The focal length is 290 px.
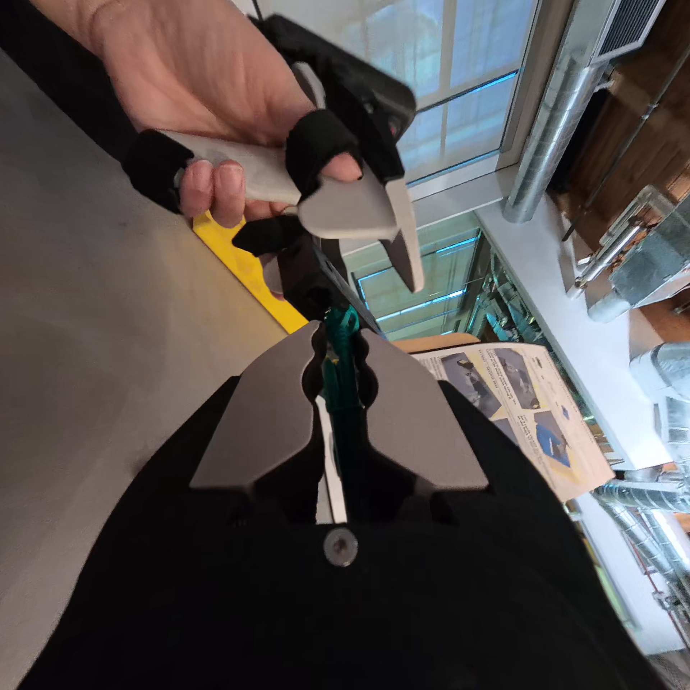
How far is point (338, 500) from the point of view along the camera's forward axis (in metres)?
0.486

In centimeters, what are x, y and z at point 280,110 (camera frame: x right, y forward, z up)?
(-3.1, 14.0, 11.3)

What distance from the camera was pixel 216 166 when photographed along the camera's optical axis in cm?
14.3

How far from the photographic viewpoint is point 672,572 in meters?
2.501

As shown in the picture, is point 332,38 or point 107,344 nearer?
point 107,344

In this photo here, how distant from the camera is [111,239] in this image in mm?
196

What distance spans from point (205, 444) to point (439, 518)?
0.058 m

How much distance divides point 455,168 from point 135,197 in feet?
12.610

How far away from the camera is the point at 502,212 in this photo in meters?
3.325

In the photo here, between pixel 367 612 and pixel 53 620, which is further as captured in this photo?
pixel 53 620

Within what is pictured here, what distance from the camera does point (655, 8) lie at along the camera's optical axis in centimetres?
164.0

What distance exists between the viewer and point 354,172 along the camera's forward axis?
143 mm

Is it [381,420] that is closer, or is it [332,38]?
[381,420]

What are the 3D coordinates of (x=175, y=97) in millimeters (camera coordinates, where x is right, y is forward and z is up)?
(-82, 140, 120)

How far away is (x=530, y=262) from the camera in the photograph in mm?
3025

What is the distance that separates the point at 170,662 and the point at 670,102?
132.77 inches

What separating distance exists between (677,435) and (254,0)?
4.131m
